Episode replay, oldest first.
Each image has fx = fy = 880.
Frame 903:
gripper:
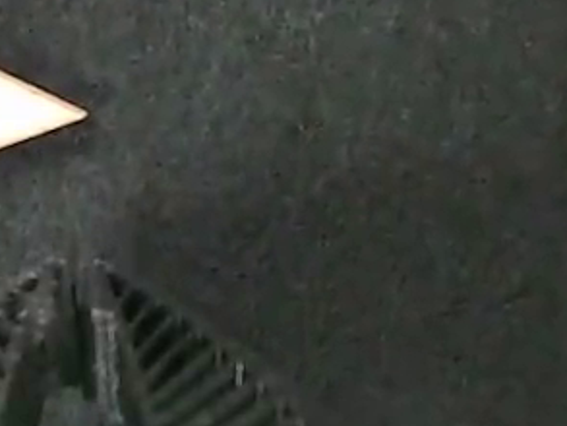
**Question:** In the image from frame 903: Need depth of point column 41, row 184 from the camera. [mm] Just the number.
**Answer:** 133

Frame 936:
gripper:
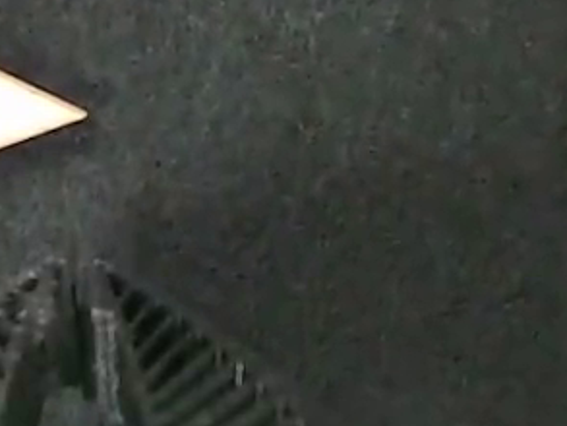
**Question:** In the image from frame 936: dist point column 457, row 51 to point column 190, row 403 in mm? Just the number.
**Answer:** 70

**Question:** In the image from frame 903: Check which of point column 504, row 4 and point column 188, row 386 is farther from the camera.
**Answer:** point column 504, row 4

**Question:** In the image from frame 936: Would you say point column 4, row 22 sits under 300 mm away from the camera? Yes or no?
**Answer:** Yes.

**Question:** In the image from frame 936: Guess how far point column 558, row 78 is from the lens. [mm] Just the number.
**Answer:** 142

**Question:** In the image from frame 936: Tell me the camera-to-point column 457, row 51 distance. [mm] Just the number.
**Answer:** 139

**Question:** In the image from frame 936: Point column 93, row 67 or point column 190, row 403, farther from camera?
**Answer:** point column 93, row 67

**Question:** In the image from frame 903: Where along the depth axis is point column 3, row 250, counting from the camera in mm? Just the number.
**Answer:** 133

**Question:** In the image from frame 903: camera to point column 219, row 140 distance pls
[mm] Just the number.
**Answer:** 136

